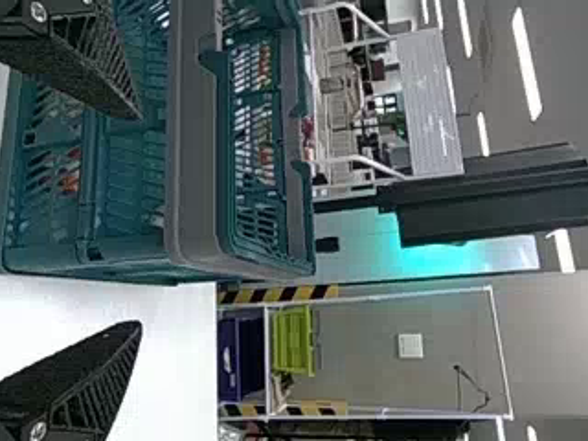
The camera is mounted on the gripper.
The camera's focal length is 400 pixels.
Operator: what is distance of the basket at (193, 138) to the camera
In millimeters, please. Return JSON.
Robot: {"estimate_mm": 341}
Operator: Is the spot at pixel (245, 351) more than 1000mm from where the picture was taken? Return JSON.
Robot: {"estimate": true}
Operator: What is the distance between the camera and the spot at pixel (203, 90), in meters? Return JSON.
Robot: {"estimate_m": 0.349}
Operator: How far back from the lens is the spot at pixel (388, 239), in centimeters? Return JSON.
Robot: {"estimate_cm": 231.2}
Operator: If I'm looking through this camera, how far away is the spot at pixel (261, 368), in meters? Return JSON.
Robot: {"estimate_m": 2.136}
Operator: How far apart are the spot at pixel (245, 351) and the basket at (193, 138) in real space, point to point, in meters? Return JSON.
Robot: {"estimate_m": 1.875}
